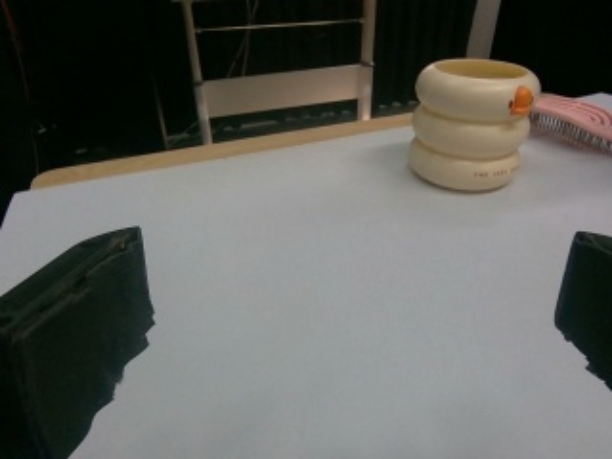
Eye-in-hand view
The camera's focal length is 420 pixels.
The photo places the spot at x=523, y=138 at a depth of 355 millimeters.
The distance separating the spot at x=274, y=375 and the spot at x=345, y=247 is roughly 122 millimeters.
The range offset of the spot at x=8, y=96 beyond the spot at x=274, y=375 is 1019 millimeters.
